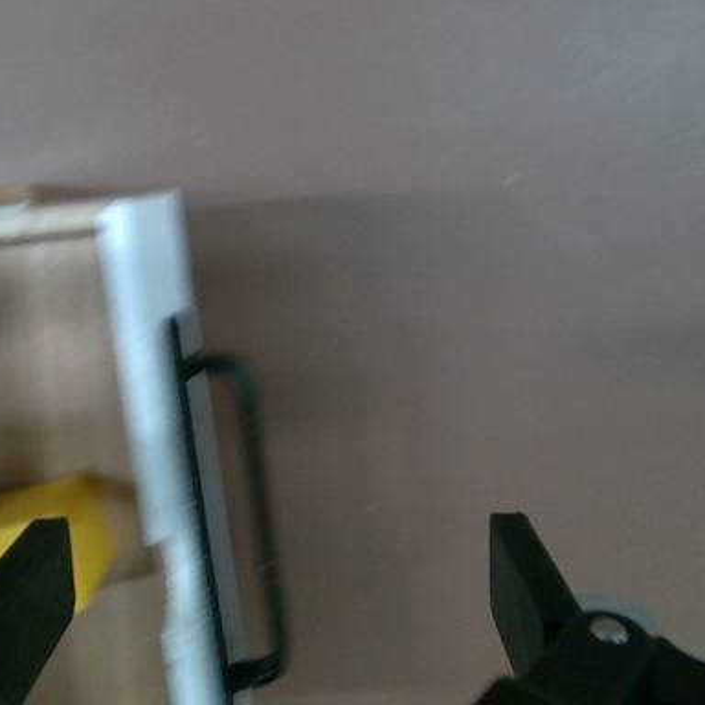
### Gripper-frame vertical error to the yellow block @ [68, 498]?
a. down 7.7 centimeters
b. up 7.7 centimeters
a

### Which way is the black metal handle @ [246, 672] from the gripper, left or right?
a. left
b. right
a

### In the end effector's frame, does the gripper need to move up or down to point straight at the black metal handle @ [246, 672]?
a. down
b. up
a

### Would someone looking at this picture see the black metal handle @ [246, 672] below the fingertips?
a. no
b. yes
b

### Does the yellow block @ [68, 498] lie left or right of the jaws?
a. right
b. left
b

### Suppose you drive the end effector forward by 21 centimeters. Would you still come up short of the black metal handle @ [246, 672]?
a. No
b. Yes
a

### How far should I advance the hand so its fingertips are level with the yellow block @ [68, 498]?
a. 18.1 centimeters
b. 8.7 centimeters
a

